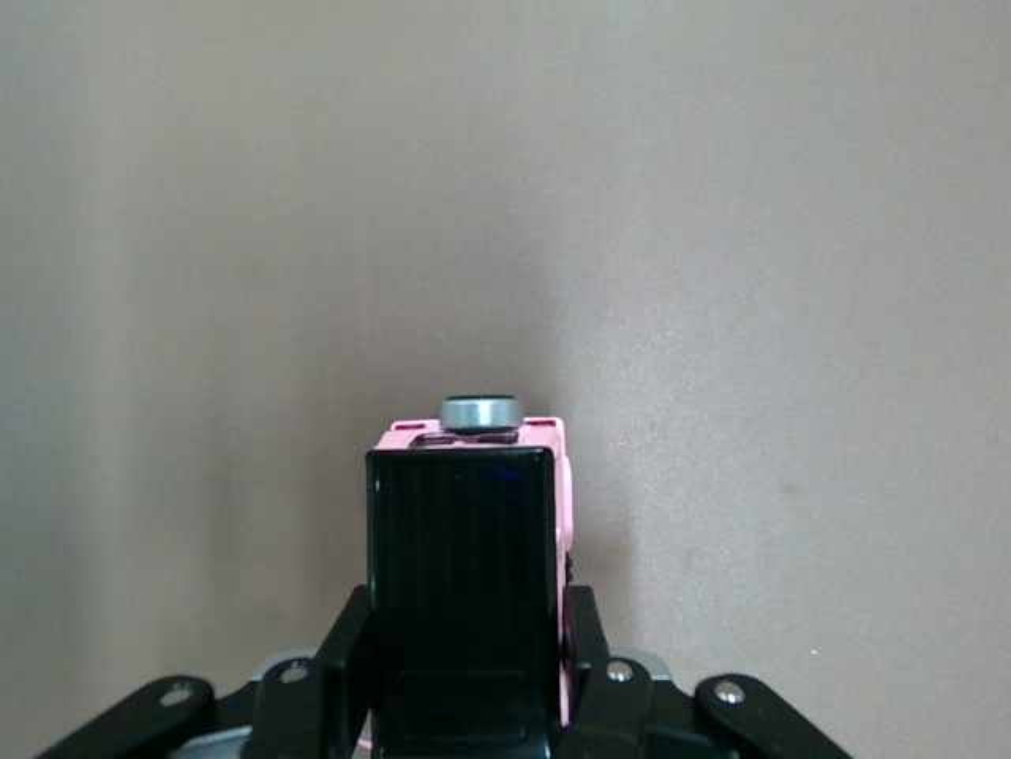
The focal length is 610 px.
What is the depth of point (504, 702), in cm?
12.4
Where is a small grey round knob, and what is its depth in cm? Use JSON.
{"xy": [465, 411], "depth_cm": 13.7}
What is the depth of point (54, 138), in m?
0.187
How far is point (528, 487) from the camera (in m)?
0.125
